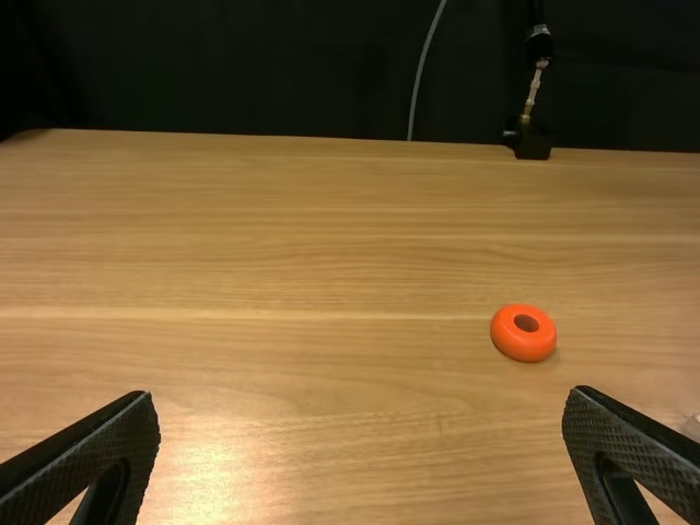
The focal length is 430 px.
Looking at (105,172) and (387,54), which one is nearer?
(105,172)

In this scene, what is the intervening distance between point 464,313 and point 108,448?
283 mm

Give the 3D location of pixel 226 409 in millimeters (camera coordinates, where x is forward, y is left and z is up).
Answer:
(244, 73, -86)

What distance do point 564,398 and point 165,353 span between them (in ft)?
0.832

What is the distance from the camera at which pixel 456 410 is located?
252 millimetres

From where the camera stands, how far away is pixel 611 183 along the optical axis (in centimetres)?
52.5

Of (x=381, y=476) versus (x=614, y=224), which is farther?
(x=614, y=224)

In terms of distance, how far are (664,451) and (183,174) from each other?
0.495 meters

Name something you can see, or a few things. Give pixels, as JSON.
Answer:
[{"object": "orange ring", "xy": [522, 345]}]

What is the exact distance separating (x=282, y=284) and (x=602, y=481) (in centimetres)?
28.4

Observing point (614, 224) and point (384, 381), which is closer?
point (384, 381)

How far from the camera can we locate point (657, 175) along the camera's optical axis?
55.5cm

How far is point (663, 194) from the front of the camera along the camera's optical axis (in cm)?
51.0

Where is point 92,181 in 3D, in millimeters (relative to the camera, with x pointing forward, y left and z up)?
(454, 279, 85)

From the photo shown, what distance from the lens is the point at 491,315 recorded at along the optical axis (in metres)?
0.321

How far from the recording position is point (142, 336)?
0.932ft

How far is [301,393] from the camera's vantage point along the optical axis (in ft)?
0.840

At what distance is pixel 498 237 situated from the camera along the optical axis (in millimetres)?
409
